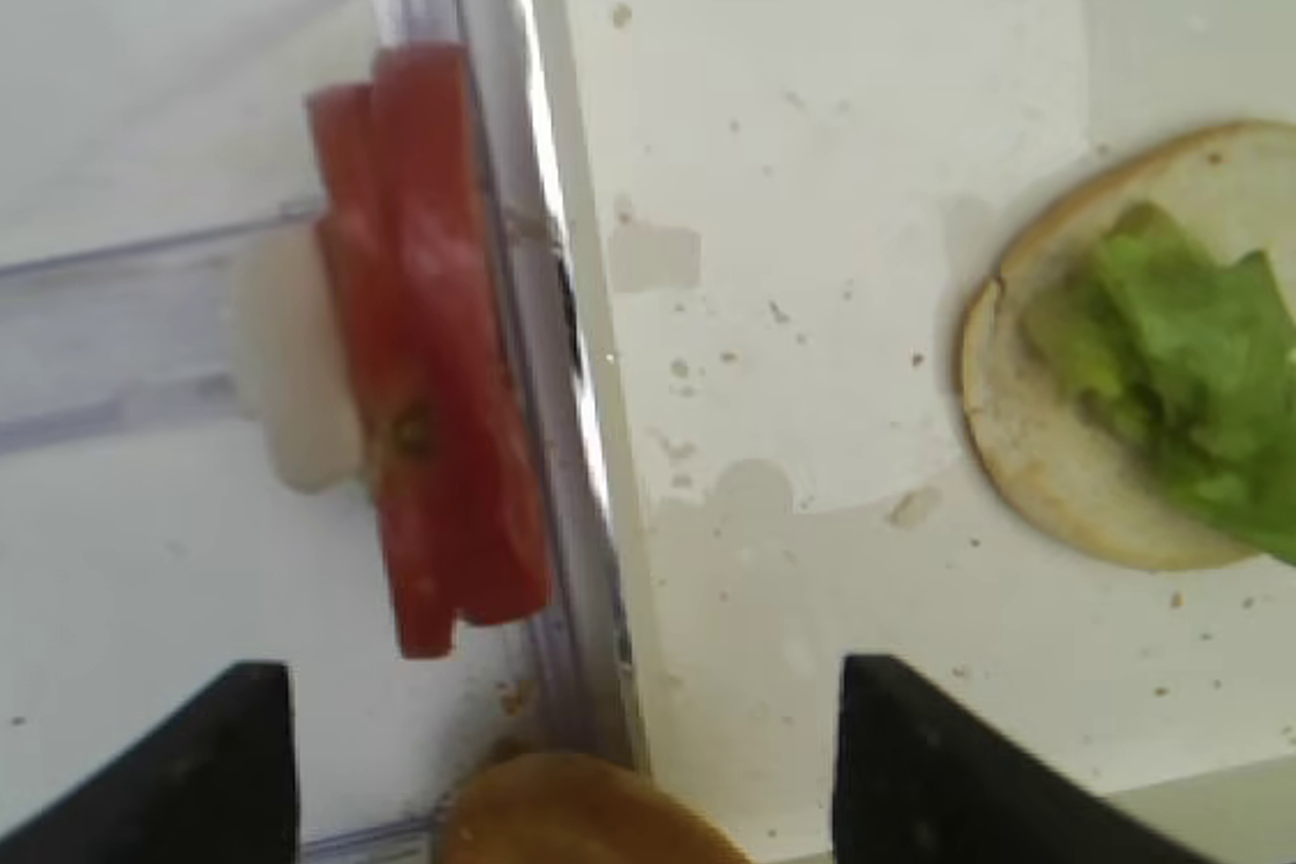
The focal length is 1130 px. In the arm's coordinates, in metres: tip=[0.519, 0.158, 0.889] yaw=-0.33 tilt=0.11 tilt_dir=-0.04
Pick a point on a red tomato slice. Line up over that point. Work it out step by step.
Red tomato slice: at (499, 577)
Where the gripper would land: (528, 550)
Error right in the image ~ -0.005 m
Error up in the image ~ -0.005 m
Image right, in the arm's axes = (cos(yaw), sin(yaw)) = (cos(-0.33), sin(-0.33)) = (0.946, -0.324)
Image up, in the arm's axes = (-sin(yaw), cos(yaw)) = (0.324, 0.946)
Move = error right * image right + error up * image up = -0.005 * (0.946, -0.324) + (-0.005) * (0.324, 0.946) = (-0.006, -0.003) m
New position = tip + move = (0.519, 0.158) + (-0.006, -0.003) = (0.513, 0.155) m
Distance to move = sqrt((-0.006)**2 + (-0.003)**2) = 0.007 m
Lined up already (within 0.02 m)? 0.007 < 0.02, so yes
